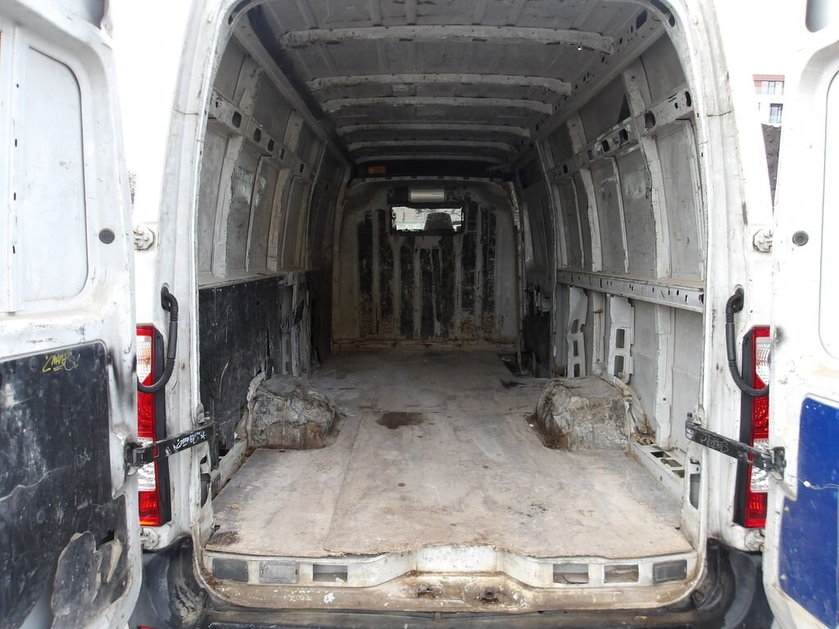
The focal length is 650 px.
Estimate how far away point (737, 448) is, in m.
1.867
